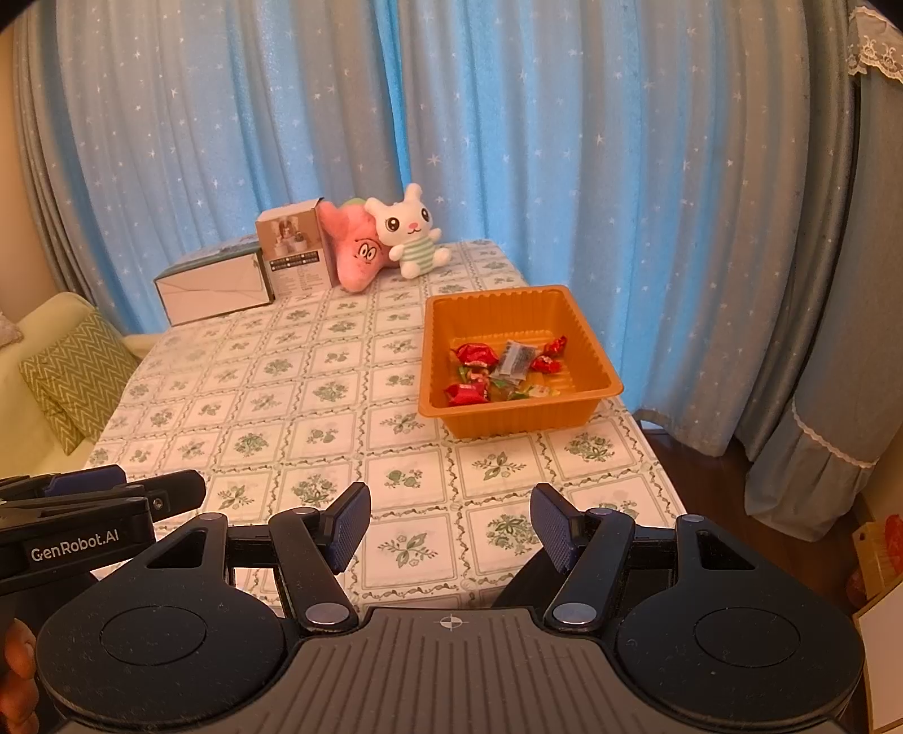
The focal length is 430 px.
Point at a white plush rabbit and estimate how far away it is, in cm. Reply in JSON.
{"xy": [402, 225], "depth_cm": 79.6}
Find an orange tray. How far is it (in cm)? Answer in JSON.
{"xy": [534, 317], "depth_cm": 64.0}
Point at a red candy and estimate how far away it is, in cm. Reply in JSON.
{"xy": [472, 355], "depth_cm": 55.9}
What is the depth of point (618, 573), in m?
0.067
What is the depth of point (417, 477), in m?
0.447
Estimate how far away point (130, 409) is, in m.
0.600
